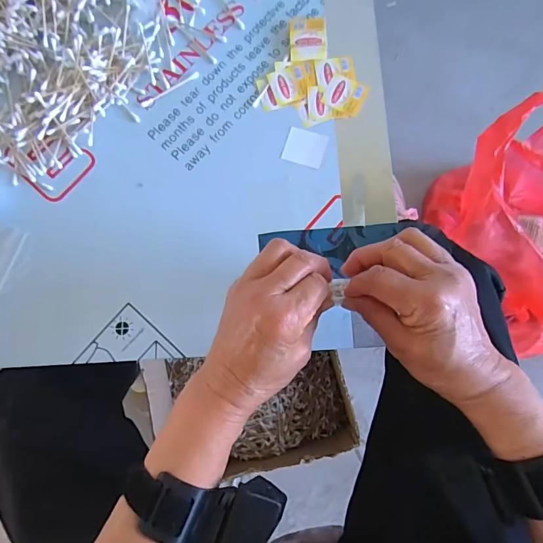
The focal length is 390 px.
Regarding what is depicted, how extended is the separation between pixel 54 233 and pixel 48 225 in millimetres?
12

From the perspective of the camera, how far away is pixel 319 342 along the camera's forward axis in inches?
15.53

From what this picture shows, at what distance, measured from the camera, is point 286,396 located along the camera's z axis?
0.74 m

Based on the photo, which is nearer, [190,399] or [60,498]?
[190,399]

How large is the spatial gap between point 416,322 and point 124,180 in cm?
33.7

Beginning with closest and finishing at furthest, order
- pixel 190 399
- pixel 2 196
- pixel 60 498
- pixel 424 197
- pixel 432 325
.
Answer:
pixel 432 325, pixel 190 399, pixel 60 498, pixel 2 196, pixel 424 197

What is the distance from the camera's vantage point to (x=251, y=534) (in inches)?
9.90

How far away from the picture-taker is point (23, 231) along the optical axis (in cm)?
42.2

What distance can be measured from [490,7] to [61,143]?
1.02 m

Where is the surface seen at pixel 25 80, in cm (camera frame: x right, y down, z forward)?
(-27.9, -21.7, 44.0)

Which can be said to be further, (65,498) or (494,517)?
(65,498)

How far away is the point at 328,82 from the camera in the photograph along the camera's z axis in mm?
431

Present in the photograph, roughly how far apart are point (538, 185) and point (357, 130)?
1.684ft

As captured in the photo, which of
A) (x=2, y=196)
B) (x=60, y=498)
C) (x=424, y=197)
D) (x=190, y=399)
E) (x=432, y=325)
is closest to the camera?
(x=432, y=325)

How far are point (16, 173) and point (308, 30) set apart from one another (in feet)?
1.19

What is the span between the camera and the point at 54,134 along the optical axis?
0.43 metres

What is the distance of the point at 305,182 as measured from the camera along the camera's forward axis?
42.0 cm

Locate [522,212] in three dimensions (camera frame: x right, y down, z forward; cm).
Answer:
(50.8, -11.9, 78.5)

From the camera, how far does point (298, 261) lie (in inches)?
10.73

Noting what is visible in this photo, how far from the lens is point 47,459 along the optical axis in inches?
14.39

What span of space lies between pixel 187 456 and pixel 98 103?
375 millimetres

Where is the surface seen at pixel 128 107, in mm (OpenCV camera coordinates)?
(-160, -184, 434)

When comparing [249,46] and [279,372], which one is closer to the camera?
[279,372]
